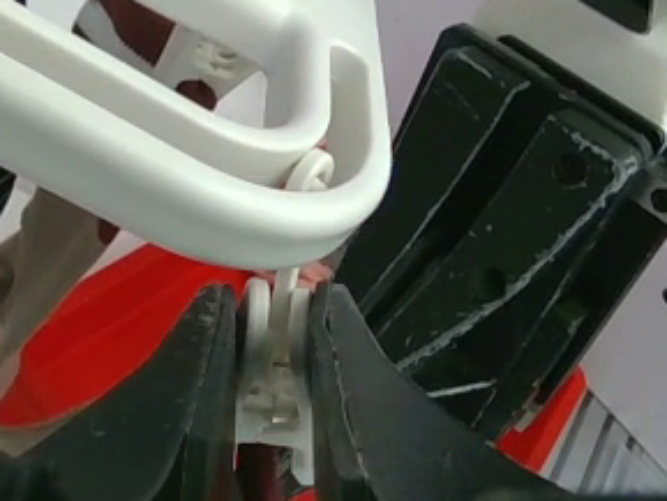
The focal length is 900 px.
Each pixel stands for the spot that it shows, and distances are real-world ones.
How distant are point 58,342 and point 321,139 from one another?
445 millimetres

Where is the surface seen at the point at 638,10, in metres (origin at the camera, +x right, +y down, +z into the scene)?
(0.068, -0.054, 0.205)

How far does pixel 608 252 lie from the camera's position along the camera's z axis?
23.7 cm

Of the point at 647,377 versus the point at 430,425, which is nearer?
the point at 430,425

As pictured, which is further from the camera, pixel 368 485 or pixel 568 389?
pixel 568 389

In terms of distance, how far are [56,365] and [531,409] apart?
371 mm

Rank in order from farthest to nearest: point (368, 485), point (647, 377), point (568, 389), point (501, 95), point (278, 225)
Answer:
point (647, 377), point (568, 389), point (501, 95), point (278, 225), point (368, 485)

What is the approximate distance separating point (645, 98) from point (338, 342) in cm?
13.7

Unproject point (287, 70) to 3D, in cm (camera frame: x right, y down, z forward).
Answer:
(-0.8, -3.1, 15.1)

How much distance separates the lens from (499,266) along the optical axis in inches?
8.50

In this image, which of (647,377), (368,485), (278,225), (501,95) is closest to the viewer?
(368,485)

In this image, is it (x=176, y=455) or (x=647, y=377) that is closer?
(x=176, y=455)

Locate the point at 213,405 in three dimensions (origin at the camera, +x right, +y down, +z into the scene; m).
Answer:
(-0.013, 0.016, 0.097)

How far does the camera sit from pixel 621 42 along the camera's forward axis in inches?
8.58

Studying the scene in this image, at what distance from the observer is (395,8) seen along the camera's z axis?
850mm

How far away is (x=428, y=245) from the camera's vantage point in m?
0.226

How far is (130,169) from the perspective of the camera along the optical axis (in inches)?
4.52

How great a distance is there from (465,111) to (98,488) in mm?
166

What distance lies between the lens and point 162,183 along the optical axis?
0.116 m

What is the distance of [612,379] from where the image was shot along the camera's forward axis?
918 millimetres

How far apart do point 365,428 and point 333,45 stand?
3.37 inches

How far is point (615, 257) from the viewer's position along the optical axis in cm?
23.7

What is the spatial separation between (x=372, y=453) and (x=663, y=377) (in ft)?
2.865
